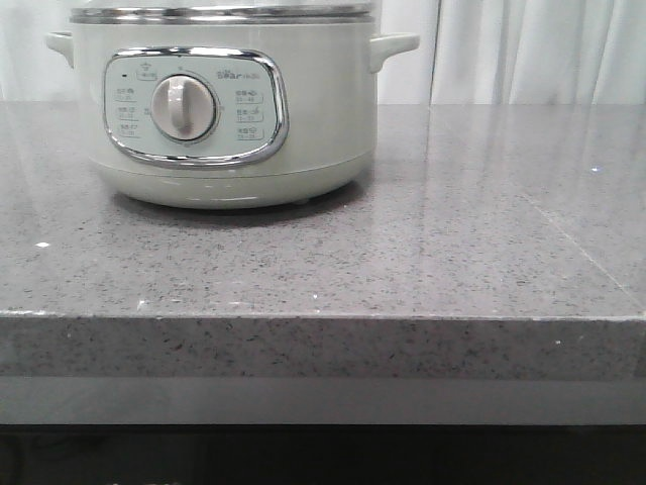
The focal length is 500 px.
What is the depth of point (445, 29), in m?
0.787
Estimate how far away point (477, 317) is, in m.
0.251
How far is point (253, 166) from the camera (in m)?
0.332
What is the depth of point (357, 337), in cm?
25.5
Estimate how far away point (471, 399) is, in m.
0.296
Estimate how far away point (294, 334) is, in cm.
25.6
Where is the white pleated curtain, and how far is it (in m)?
(466, 52), 0.811 m
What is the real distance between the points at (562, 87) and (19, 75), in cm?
90.2
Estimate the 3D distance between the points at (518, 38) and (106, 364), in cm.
79.3
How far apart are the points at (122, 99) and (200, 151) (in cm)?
6.1
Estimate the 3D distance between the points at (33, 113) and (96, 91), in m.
0.625
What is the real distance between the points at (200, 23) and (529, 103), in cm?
68.5
